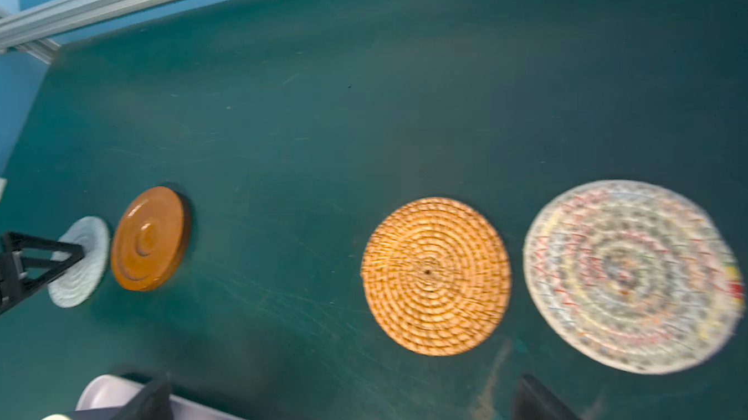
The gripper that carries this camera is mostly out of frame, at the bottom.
Question: Is the woven coaster near (435, 270) on the left or right of the gripper as seen in the photo?
Answer: right

Question: Which way must you shift to be aligned with the brown coaster near (150, 238): left or right?
Answer: left

